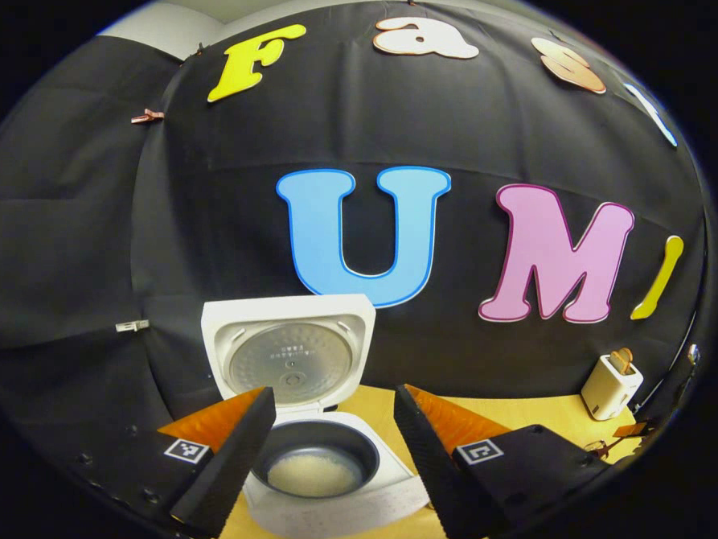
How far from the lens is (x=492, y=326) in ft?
1.617

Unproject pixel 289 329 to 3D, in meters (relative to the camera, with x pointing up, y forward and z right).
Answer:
(-0.088, 0.316, -0.090)

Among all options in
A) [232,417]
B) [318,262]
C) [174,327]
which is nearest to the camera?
[232,417]

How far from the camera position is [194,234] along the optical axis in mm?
601

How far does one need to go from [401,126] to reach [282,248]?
379mm

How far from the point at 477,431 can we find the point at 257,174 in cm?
59.3

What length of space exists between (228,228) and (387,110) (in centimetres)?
46.8

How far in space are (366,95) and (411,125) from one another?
4.60 inches

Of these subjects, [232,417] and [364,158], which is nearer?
[232,417]

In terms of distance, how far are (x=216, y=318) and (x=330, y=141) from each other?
0.411 metres

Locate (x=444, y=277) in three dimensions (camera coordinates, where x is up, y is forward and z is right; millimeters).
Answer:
(-18, 484, 167)

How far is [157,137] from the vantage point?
0.510 m

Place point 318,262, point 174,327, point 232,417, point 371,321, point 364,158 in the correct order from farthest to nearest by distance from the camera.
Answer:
1. point 174,327
2. point 318,262
3. point 364,158
4. point 371,321
5. point 232,417

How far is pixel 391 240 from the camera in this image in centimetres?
48.4

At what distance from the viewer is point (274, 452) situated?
32.7 cm

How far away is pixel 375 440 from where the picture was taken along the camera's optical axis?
33.7 cm

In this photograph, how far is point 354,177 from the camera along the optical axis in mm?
459

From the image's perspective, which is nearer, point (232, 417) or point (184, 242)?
point (232, 417)

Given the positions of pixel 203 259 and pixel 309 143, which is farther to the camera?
pixel 203 259

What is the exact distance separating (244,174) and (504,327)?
69.1cm

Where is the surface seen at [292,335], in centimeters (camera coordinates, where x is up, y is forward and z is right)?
(-9.9, 32.2, -8.7)

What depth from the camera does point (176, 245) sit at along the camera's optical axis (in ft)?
1.989

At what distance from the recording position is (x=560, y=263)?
1.327 ft
